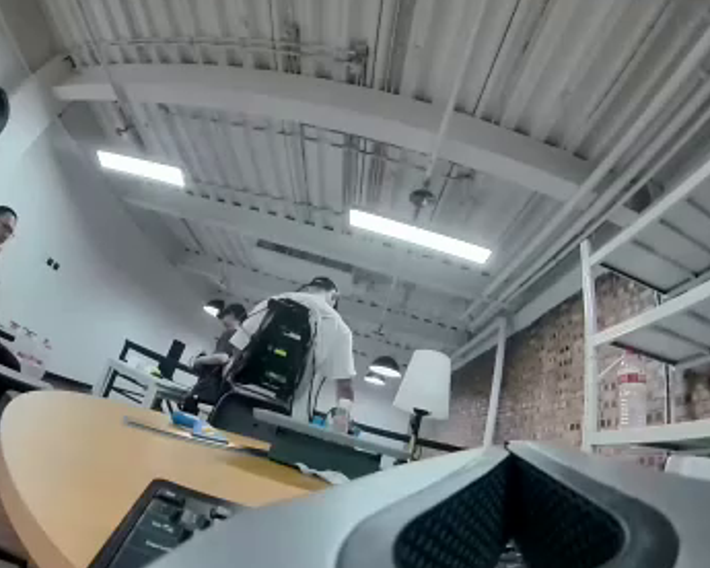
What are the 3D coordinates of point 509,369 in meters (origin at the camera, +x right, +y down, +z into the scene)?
(1.603, 0.898, 2.931)

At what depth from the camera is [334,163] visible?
2.644 metres

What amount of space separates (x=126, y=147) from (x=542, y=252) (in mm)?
4385

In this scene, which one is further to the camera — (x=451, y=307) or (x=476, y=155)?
(x=451, y=307)

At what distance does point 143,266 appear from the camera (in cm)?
415.1

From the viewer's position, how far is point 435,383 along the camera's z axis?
31.16 inches

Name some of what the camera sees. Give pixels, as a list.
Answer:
- keyboard (157,525)

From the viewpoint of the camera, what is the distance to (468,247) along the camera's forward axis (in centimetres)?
221.8

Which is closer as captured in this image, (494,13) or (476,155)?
(494,13)

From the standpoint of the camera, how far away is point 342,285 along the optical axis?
4195 mm

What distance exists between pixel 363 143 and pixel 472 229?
4.189 ft

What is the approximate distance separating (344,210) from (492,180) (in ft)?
4.913

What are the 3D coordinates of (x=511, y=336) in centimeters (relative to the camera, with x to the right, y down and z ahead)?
(172.5, 58.1, 314.4)

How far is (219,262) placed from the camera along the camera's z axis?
4.653 metres

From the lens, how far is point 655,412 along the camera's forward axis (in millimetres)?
1147

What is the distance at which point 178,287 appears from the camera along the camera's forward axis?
4853mm

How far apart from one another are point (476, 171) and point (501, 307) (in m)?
1.598
